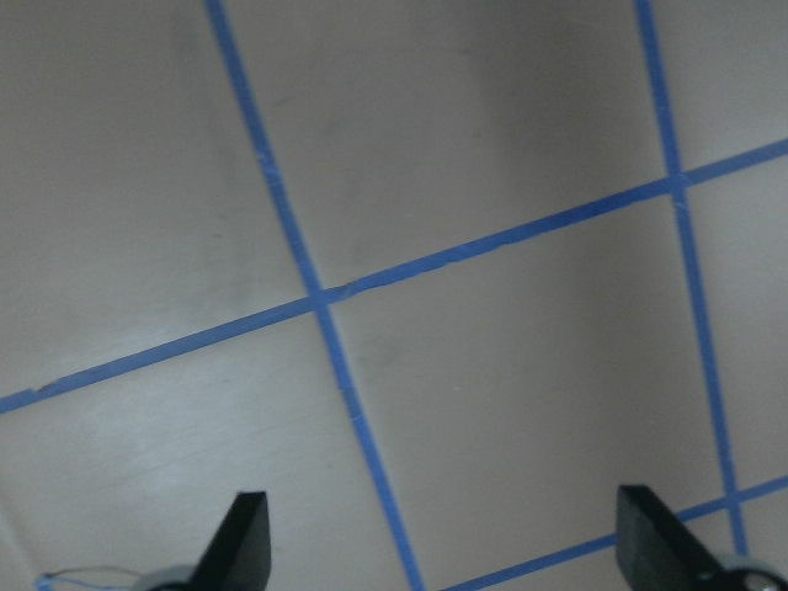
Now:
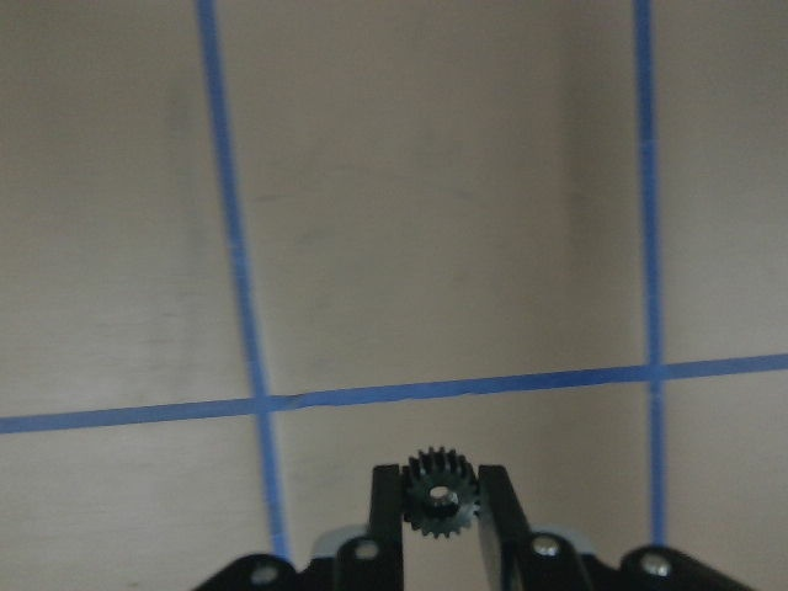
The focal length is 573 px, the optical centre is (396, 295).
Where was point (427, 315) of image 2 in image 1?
[450, 179]
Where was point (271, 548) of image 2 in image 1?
[353, 430]
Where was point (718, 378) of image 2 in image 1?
[738, 174]
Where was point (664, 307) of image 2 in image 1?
[672, 116]
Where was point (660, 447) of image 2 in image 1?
[696, 253]
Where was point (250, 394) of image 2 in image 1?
[305, 293]
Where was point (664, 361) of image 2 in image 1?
[684, 168]
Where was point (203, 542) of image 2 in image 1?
[297, 438]
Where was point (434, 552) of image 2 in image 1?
[506, 399]
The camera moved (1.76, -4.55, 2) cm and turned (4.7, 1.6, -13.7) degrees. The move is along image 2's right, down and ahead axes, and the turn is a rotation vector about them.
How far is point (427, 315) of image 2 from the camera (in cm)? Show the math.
Match in image 1: (450, 179)
Lens distortion: small
With the camera's turn undone = (450, 179) rotated by (-4.7, -1.6, 13.7) degrees = (453, 241)
Disparity in y = 241 - 315 = -74 px
Pixels from centre = 241 - 295 = -54 px
Depth = (focal length * move down - pixels from centre * move ahead) / disparity = (573 * (-4.55) - (-54) * 2) / (-74) = (-2607.15 - (-108)) / (-74) = -2499.15 / (-74) = 33.8 cm
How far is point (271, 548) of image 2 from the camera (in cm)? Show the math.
Match in image 1: (353, 430)
Lens distortion: small
With the camera's turn undone = (353, 430) rotated by (-4.7, -1.6, 13.7) degrees = (299, 464)
Disparity in y = 464 - 548 = -84 px
Pixels from centre = 464 - 295 = 169 px
Depth = (focal length * move down - pixels from centre * move ahead) / disparity = (573 * (-4.55) - 169 * 2) / (-84) = (-2607.15 - 338) / (-84) = -2945.15 / (-84) = 35.1 cm
